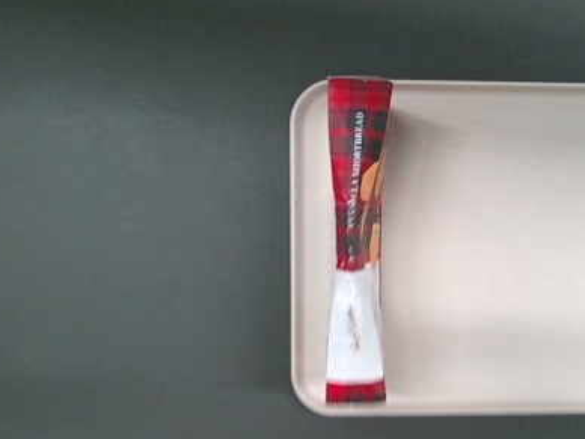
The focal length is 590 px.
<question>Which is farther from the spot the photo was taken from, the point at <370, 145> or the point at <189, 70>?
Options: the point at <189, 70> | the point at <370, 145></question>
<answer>the point at <189, 70></answer>
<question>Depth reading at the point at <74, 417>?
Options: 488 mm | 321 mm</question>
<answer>488 mm</answer>
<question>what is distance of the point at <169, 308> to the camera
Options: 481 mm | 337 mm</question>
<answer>481 mm</answer>
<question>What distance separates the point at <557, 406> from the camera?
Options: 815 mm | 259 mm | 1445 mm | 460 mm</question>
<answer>460 mm</answer>
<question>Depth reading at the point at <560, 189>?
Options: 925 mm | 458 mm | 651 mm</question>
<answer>458 mm</answer>
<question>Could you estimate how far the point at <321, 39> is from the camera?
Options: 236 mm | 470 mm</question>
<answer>470 mm</answer>
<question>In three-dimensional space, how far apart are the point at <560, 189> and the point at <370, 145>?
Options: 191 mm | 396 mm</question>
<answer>191 mm</answer>
